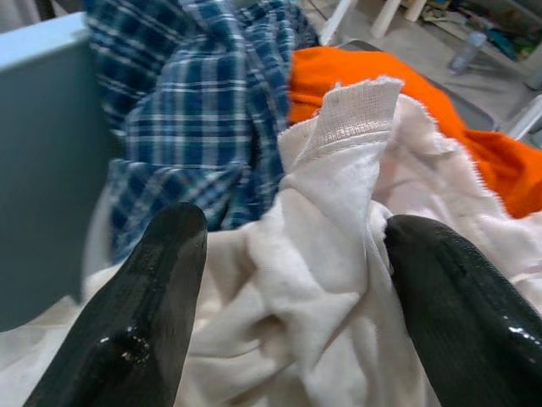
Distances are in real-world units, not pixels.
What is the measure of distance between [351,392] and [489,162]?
0.161m

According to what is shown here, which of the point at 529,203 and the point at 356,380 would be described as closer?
the point at 356,380

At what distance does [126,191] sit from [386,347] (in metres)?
0.133

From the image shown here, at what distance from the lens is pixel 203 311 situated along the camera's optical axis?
0.104m

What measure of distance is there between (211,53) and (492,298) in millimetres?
153

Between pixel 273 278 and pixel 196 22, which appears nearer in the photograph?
pixel 273 278

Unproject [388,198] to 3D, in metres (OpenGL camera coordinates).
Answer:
(0.041, 0.002, -0.119)

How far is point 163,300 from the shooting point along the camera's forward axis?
6.3 cm

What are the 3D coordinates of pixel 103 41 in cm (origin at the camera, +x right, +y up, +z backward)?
(-9.0, 8.8, -18.0)

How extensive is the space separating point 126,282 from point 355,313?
0.195ft

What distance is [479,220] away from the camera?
0.392 ft

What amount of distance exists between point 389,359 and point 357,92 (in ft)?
0.240

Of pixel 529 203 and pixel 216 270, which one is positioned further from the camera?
pixel 529 203

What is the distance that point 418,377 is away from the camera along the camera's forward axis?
0.278ft

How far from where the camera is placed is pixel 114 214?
0.557ft

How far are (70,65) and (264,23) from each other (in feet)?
0.425

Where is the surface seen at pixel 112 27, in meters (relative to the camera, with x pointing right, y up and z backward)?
(-0.084, 0.095, -0.179)

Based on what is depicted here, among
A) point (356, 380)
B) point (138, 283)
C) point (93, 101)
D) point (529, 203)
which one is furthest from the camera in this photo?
point (93, 101)

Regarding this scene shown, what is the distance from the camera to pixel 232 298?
0.105 metres

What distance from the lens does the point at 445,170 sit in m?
0.120

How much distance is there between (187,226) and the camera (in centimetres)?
8.6

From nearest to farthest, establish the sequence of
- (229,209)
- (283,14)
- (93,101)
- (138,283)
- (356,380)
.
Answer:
(138,283), (356,380), (229,209), (93,101), (283,14)

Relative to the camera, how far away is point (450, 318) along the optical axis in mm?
68
